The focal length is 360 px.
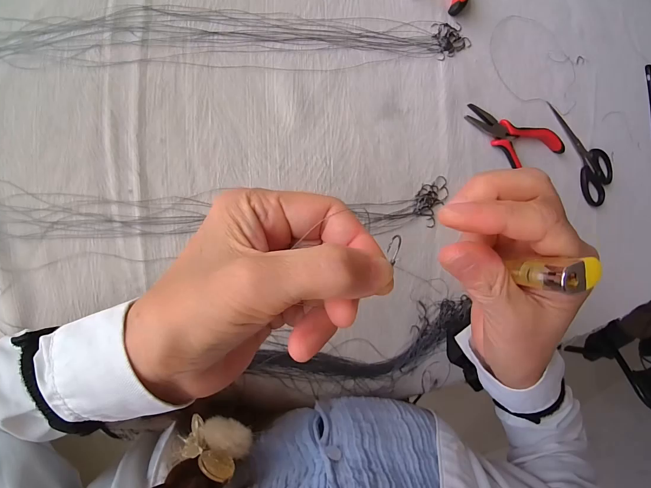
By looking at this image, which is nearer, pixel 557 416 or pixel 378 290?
pixel 378 290

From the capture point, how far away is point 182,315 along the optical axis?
0.359 feet

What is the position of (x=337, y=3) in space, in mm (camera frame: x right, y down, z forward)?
(8, -181, 231)

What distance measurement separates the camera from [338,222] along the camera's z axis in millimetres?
143

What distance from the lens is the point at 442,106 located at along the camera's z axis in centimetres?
26.5

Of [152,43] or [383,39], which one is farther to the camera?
[383,39]

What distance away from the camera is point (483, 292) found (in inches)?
5.29

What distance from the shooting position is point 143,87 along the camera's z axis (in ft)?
0.68

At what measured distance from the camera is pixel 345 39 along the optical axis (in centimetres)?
23.7

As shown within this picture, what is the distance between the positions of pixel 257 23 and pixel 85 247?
0.20m

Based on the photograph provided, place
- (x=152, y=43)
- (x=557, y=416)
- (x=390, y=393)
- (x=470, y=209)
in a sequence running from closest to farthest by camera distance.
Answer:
(x=470, y=209) < (x=152, y=43) < (x=557, y=416) < (x=390, y=393)

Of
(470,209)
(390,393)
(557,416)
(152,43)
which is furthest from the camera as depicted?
(390,393)

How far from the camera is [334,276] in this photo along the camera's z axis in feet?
0.37

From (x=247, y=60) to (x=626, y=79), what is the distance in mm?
496

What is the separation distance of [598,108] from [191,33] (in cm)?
43.8

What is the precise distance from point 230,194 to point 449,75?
0.22 m

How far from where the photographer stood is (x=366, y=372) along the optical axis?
11.22 inches

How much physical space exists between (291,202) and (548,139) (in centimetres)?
28.1

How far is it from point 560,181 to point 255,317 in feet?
1.13

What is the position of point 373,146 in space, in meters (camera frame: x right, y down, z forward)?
(0.035, -0.071, 0.257)

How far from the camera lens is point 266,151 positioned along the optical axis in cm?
23.8

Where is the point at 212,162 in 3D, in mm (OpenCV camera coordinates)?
(-75, -53, 229)

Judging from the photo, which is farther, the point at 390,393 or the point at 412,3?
the point at 390,393
